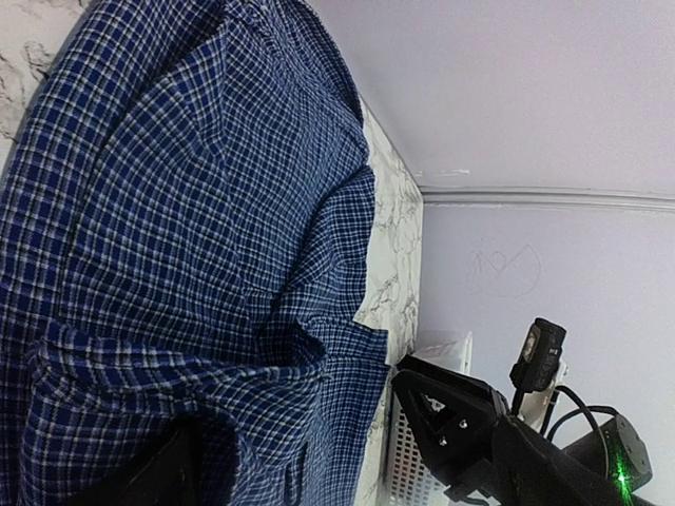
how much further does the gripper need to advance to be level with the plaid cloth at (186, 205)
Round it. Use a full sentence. Depth-wise, along the approach, the plaid cloth at (186, 205) lies in front of the fingers by 7 cm.
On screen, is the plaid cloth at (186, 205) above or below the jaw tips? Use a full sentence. In the image, the plaid cloth at (186, 205) is above the jaw tips.
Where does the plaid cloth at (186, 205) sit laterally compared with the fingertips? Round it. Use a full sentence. With respect to the gripper tips, the lateral displacement of the plaid cloth at (186, 205) is 7 cm to the left.
